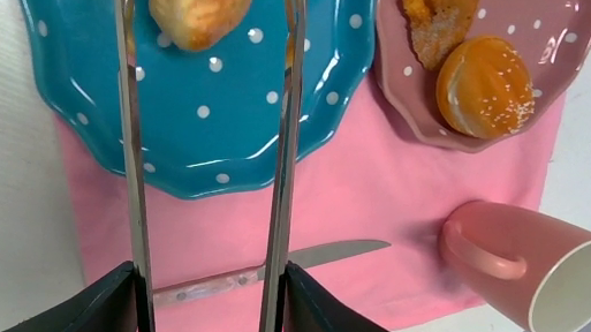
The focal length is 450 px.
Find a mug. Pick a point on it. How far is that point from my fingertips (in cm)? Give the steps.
Where the fingertips would meet: at (210, 272), depth ≈ 14.9 cm
Mug: at (530, 262), depth ≈ 30.3 cm
Ahead = object depth - fingertip depth = 30.3 - 14.9 = 15.4 cm
Right of the fingertips ≈ 21.1 cm
Down from the fingertips ≈ 1.0 cm
Total distance = sqrt(ahead^2 + right^2 + down^2) = sqrt(15.4^2 + 21.1^2 + 1.0^2) = 26.1 cm
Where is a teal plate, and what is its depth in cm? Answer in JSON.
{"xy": [210, 103], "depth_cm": 27.1}
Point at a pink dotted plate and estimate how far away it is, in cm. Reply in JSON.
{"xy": [547, 19], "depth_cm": 32.7}
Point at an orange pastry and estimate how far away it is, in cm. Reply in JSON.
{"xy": [484, 82], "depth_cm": 27.8}
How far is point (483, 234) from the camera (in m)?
0.345
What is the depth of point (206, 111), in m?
0.272
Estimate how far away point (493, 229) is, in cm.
34.2
